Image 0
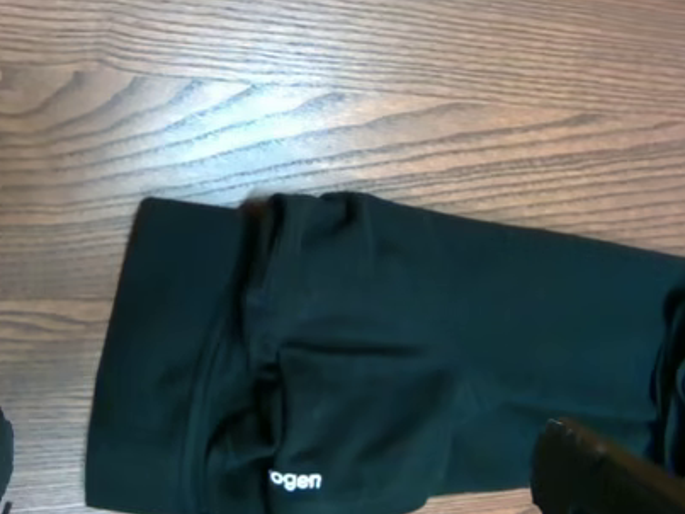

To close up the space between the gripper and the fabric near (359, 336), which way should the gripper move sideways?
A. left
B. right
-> B.
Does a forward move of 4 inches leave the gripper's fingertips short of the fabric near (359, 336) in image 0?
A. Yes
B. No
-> A.
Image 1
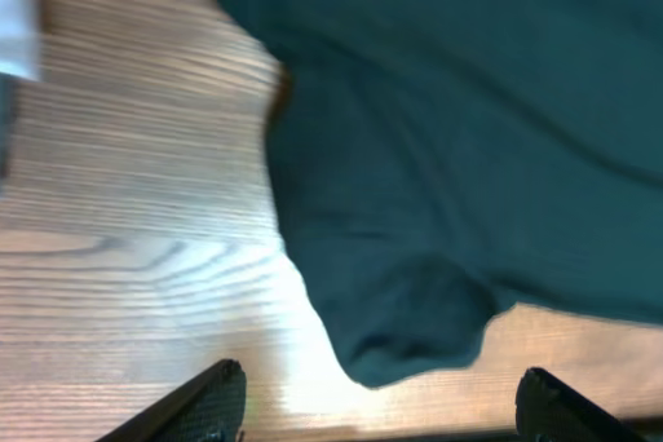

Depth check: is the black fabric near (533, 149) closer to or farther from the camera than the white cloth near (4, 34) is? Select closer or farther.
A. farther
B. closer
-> A.
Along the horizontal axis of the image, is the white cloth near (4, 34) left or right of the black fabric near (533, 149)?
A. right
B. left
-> B.
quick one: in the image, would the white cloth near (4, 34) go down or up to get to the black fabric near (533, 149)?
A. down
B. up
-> A.
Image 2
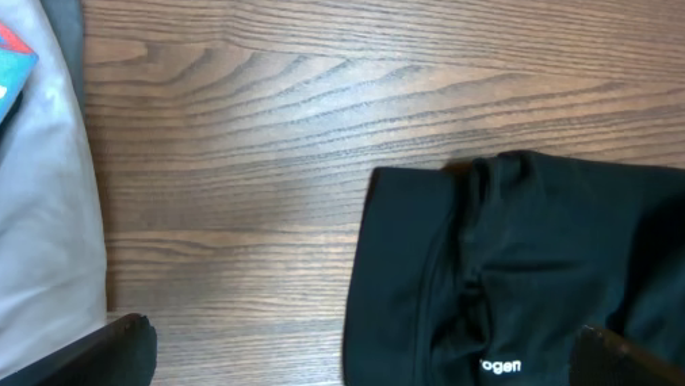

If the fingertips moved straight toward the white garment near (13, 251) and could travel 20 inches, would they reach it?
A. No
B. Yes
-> B.
